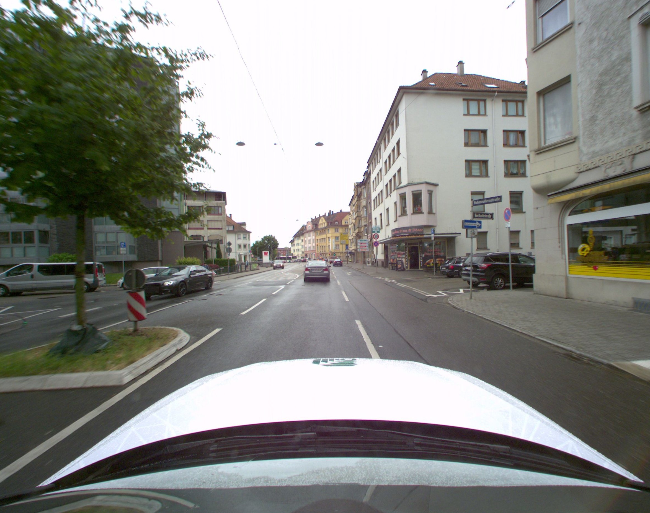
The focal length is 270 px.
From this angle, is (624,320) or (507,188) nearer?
(624,320)

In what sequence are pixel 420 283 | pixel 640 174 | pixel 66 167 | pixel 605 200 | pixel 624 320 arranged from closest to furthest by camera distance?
1. pixel 66 167
2. pixel 624 320
3. pixel 640 174
4. pixel 605 200
5. pixel 420 283

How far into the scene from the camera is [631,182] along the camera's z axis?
596cm

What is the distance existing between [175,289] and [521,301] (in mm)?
13622

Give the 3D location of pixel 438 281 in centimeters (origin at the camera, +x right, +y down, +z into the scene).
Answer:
(660, 146, 1545)

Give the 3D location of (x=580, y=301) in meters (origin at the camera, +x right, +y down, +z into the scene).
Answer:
(7.20, 1.27, 7.39)

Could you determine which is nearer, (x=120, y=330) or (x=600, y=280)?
(x=120, y=330)

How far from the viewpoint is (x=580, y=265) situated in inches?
304

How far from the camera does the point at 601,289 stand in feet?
23.1

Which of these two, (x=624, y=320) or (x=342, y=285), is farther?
(x=342, y=285)

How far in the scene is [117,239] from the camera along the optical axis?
24389 mm

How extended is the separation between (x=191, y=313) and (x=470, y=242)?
23216 millimetres

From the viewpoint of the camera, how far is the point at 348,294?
1119 centimetres

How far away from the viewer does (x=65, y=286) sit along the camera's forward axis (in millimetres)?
16980

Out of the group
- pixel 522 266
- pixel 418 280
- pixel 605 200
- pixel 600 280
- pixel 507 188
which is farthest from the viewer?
pixel 507 188

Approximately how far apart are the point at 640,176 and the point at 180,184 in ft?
31.2

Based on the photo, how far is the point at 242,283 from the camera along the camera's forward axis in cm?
1772

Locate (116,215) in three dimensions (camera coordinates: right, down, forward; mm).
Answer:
(-3749, -726, 4933)

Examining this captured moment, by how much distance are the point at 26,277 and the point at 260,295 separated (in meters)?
15.7

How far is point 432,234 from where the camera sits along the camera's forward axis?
851 inches

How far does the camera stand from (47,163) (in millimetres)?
3526

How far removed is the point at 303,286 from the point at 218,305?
5656 millimetres

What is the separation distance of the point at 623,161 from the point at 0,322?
1794 cm
